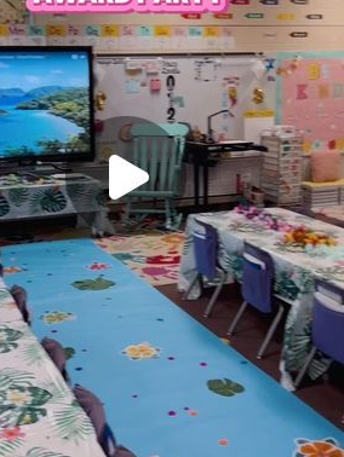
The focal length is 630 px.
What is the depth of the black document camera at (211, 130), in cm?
730.9
